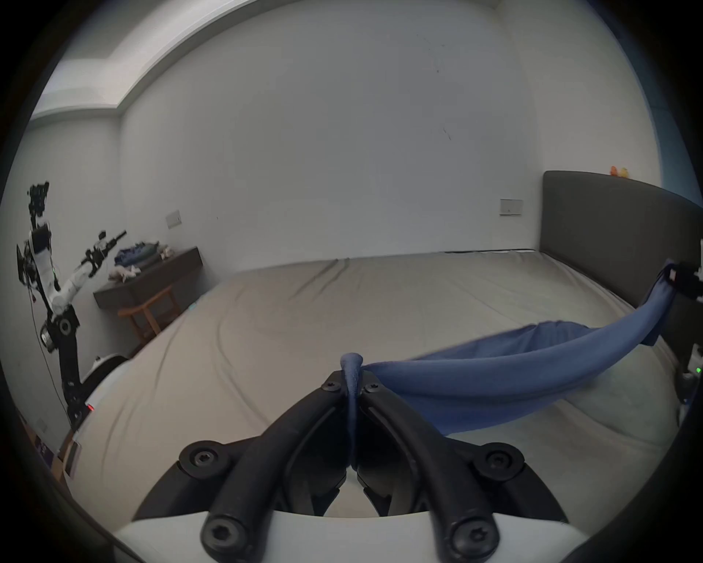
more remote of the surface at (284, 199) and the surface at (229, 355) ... surface at (284, 199)
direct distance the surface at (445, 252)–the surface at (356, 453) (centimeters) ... 113.9
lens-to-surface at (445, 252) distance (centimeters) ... 106.7
